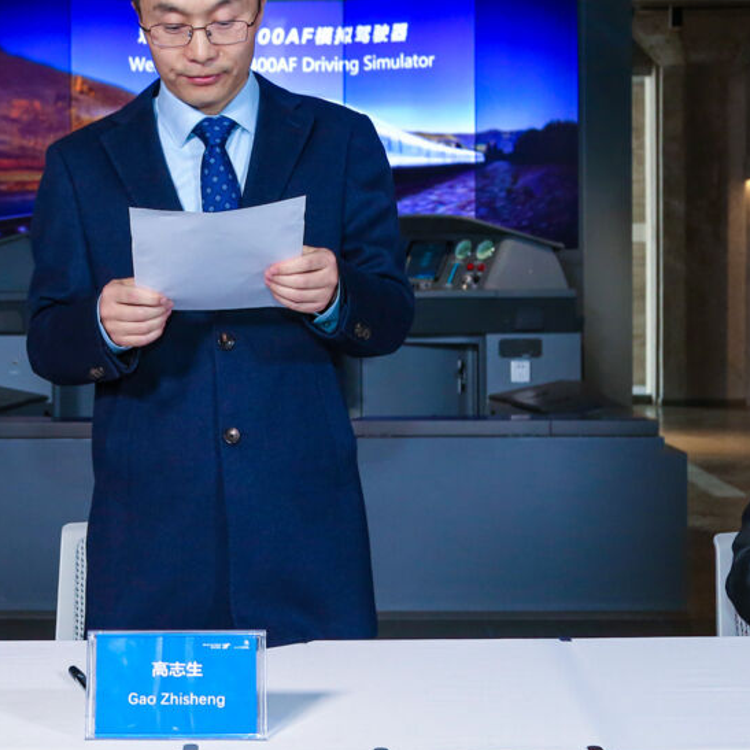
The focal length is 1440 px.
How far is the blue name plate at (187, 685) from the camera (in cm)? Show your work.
Endpoints: (88, 685), (264, 685)
Physical size ≈ 18.2 cm
Size in pixels = 264 − 88 = 176 px
Depth = focal length × physical size / size in pixels = 1440 × 18.2 / 176 = 148.9 cm
